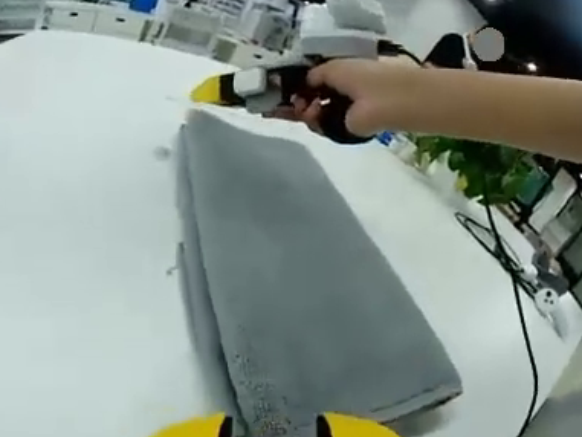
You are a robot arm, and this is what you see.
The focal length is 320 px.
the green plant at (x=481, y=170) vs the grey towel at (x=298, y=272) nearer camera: the grey towel
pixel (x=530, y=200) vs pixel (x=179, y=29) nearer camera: pixel (x=530, y=200)
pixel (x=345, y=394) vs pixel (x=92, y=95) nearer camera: pixel (x=345, y=394)
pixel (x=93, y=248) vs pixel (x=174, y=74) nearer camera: pixel (x=93, y=248)
